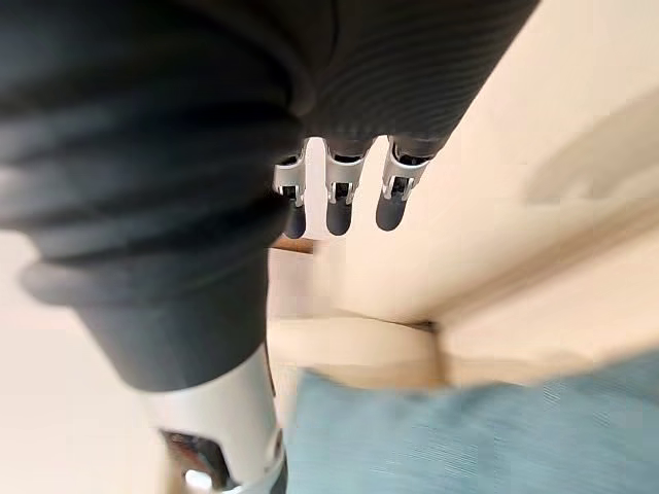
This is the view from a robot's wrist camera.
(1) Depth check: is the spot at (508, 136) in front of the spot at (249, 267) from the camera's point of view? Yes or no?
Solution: no
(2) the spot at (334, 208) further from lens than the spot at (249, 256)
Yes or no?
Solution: yes
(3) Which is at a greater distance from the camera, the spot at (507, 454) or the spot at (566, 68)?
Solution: The spot at (507, 454) is further.
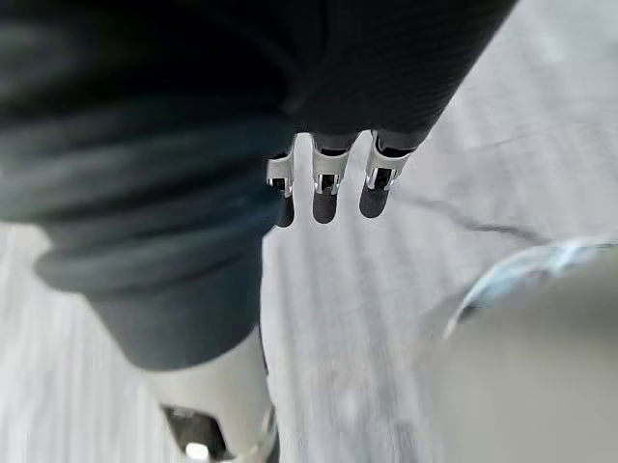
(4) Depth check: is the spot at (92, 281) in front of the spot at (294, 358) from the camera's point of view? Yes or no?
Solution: yes
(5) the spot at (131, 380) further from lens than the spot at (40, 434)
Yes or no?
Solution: no
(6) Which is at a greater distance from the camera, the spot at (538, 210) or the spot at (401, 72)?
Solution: The spot at (538, 210) is further.
